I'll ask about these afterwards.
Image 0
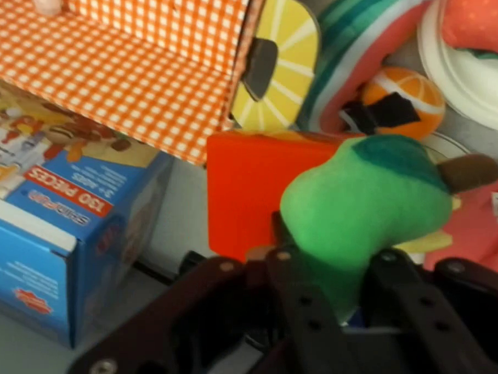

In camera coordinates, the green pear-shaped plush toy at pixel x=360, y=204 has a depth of 13.0cm.
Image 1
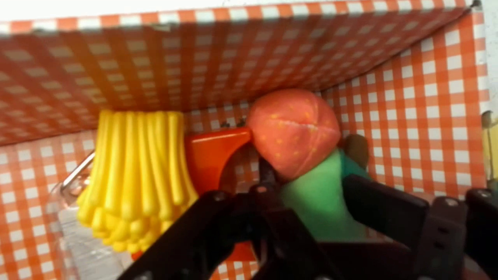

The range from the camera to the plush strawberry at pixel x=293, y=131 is 14.9cm.
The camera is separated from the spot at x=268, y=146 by 15.2cm.
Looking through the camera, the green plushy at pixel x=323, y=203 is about 14.7cm away.
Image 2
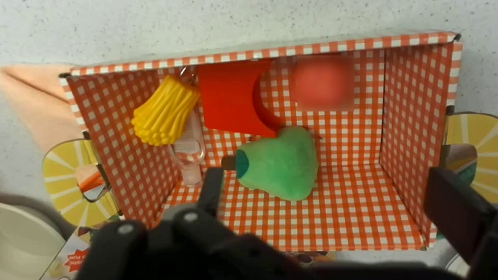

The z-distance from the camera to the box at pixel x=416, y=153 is 29.9cm.
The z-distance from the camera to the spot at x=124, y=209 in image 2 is 32.4cm.
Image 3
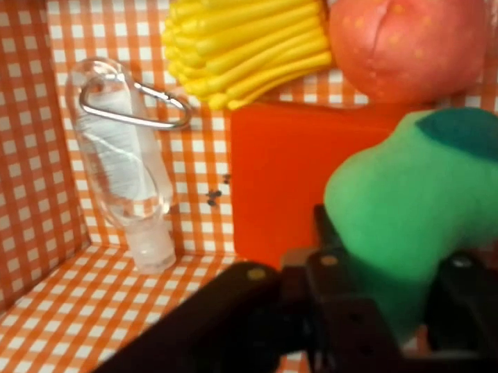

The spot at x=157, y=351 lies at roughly 9.6cm from the camera.
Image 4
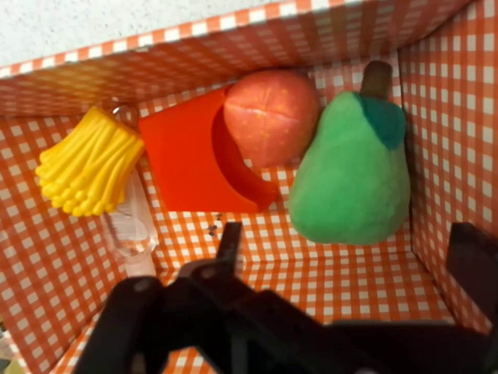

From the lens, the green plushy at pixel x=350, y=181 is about 17.8cm away.
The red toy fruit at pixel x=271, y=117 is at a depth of 18.6cm.
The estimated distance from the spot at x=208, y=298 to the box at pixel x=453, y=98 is 12.8cm.
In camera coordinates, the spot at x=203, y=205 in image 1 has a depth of 11.2cm.
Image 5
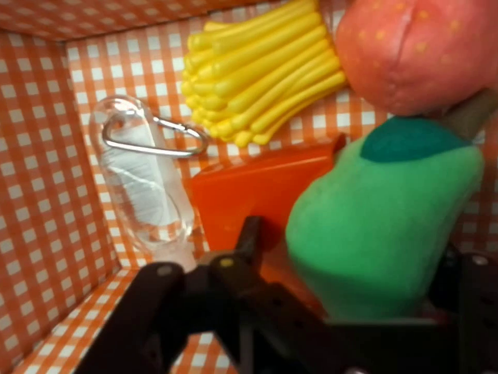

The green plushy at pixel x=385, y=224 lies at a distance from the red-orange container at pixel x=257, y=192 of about 5.6cm.
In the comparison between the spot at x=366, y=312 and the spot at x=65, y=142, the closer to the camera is the spot at x=366, y=312.
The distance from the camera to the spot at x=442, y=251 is 12.6cm.
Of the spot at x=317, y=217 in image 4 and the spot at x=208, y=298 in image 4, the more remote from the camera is the spot at x=317, y=217 in image 4.
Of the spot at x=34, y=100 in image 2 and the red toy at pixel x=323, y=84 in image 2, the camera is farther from the spot at x=34, y=100 in image 2.
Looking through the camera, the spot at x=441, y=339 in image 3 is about 12.2cm away.
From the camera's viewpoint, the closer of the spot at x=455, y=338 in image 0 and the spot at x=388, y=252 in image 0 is the spot at x=455, y=338 in image 0.
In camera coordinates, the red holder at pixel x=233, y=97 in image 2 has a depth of 32.3cm.
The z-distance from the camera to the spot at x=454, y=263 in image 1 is 7.6cm.
